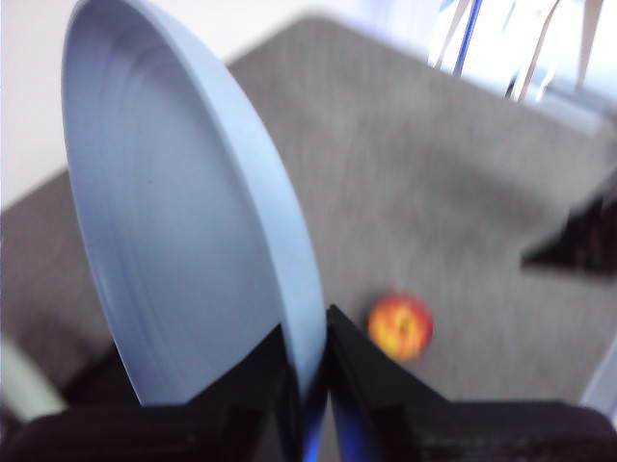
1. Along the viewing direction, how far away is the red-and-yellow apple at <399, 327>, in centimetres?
Somewhere near 52.9 centimetres.
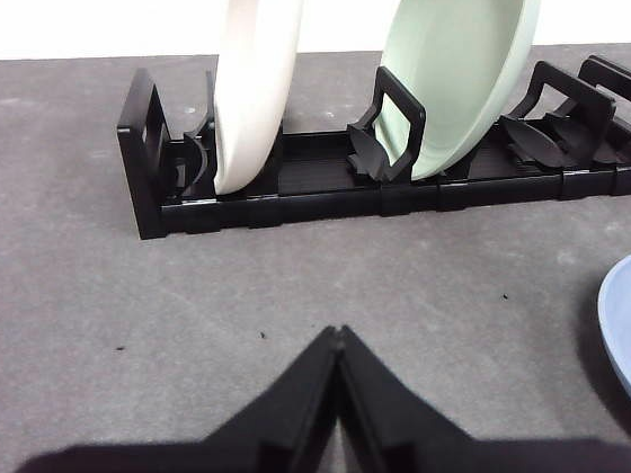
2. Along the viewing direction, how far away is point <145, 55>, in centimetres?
Somewhere near 69.9 centimetres.
